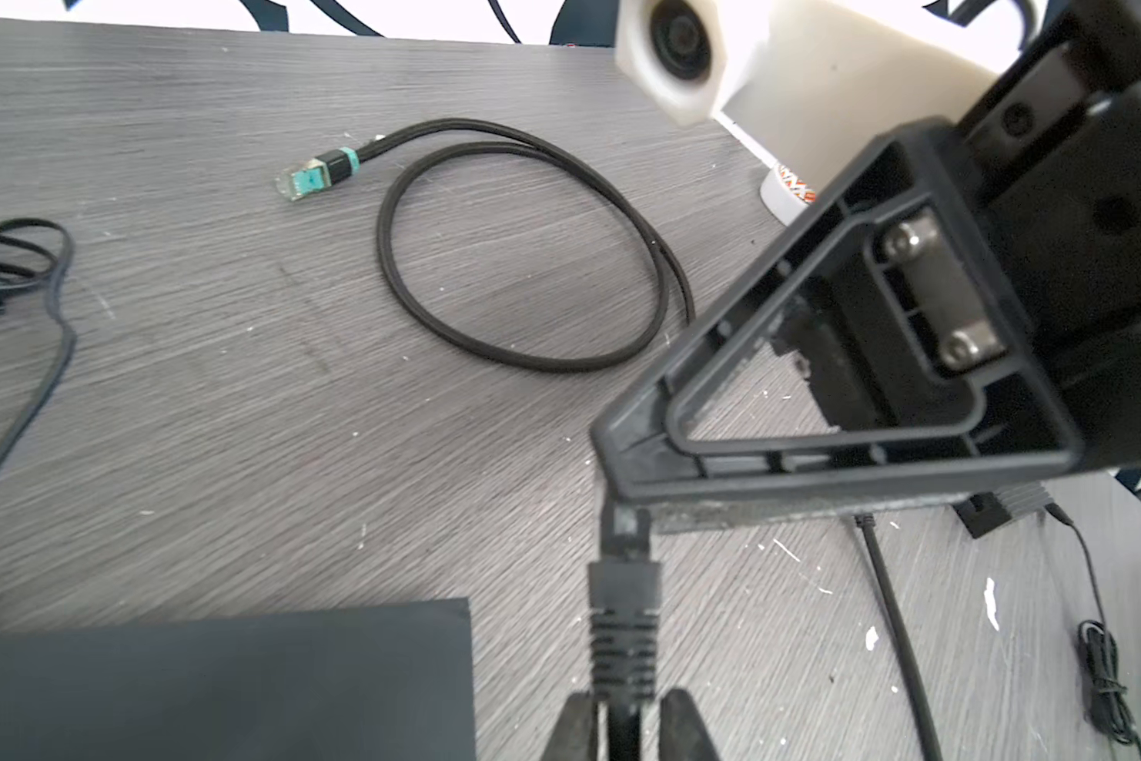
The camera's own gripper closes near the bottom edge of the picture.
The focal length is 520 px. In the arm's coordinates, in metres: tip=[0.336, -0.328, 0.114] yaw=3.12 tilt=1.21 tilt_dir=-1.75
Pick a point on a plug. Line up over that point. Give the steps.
Plug: at (623, 596)
Where the gripper would land: (618, 726)
Offset right in the image ≈ -0.005 m
Offset up in the image ≈ 0.016 m
Image right, in the arm's axes = (cos(yaw), sin(yaw)) = (cos(3.12), sin(3.12)) = (-1.000, 0.022)
Image up, in the arm's axes = (-sin(yaw), cos(yaw)) = (-0.022, -1.000)
Move = offset right * image right + offset up * image up = -0.005 * (-1.000, 0.022) + 0.016 * (-0.022, -1.000) = (0.005, -0.016) m
Target = tip + move = (0.336, -0.328) + (0.005, -0.016) = (0.341, -0.344) m
Length of the move = sqrt(0.005^2 + (-0.016)^2) = 0.017 m
Lined up before the move (within 0.02 m)? 0.017 < 0.02, so yes
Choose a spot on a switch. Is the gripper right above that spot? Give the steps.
Switch: at (172, 754)
Where the gripper would land: (618, 726)
Offset right in the image ≈ -0.084 m
Offset up in the image ≈ 0.004 m
Image right, in the arm's axes = (cos(yaw), sin(yaw)) = (cos(3.12), sin(3.12)) = (-1.000, 0.022)
Image up, in the arm's axes = (-sin(yaw), cos(yaw)) = (-0.022, -1.000)
Move = offset right * image right + offset up * image up = -0.084 * (-1.000, 0.022) + 0.004 * (-0.022, -1.000) = (0.084, -0.006) m
Target = tip + move = (0.336, -0.328) + (0.084, -0.006) = (0.420, -0.334) m
Length of the move = sqrt(0.084^2 + (-0.006)^2) = 0.084 m
Lined up (within 0.02 m)? 0.084 >= 0.02, so no
